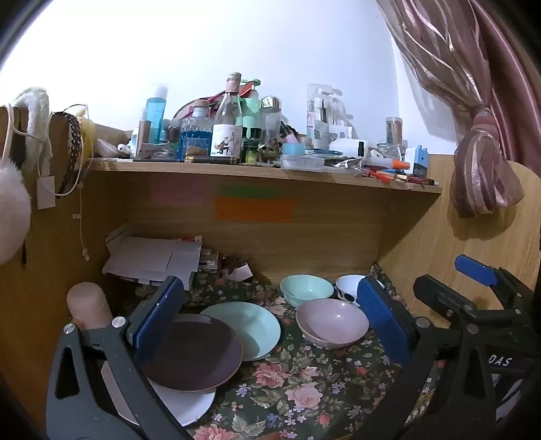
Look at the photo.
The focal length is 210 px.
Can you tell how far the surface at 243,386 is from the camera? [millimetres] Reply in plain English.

Approximately 253 millimeters.

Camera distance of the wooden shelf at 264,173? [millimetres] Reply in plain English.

Somewhere near 303 millimeters.

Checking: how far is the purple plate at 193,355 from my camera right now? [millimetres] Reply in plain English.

Maybe 303 millimeters.

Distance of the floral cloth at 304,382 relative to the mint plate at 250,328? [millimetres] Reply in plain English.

I get 179 millimeters.

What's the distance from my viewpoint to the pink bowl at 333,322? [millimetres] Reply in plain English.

425 millimeters from the camera.

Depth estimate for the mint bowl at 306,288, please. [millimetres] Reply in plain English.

Its depth is about 580 millimeters.

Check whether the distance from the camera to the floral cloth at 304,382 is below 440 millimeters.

yes

